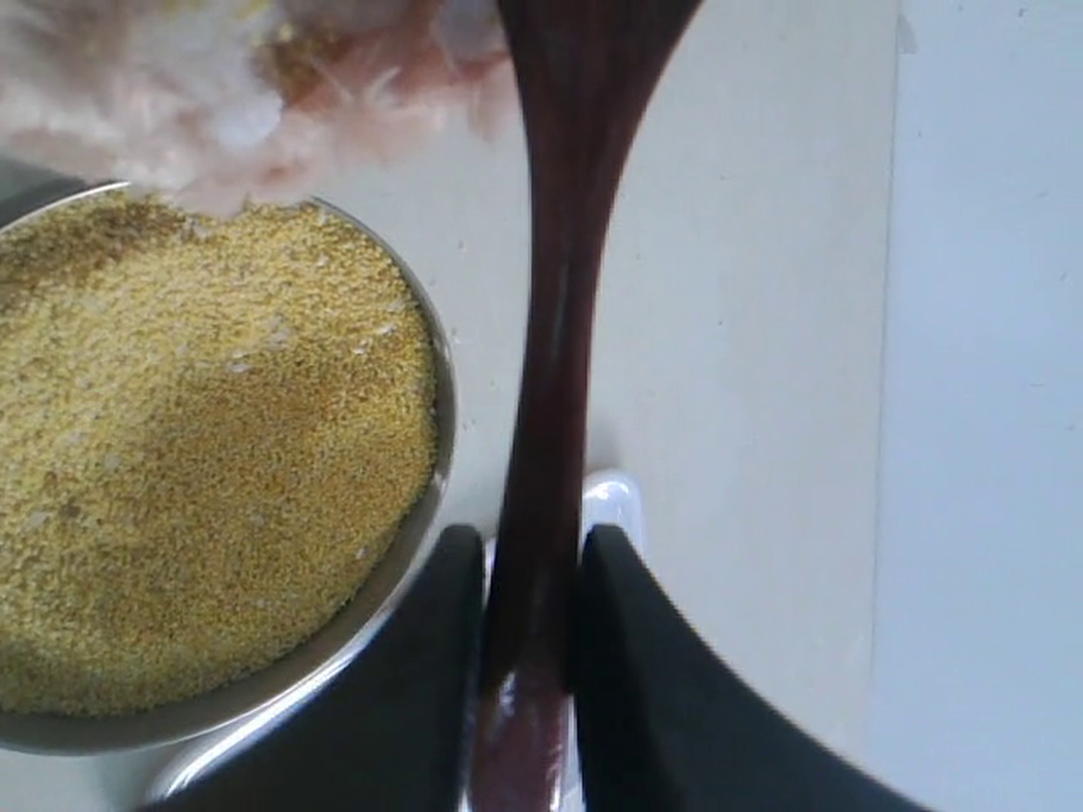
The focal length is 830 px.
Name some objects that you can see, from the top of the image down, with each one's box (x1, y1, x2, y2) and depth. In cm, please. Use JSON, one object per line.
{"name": "metal bowl", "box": [0, 179, 457, 754], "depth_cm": 24.4}
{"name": "yellow grain", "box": [0, 193, 437, 716], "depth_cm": 23.2}

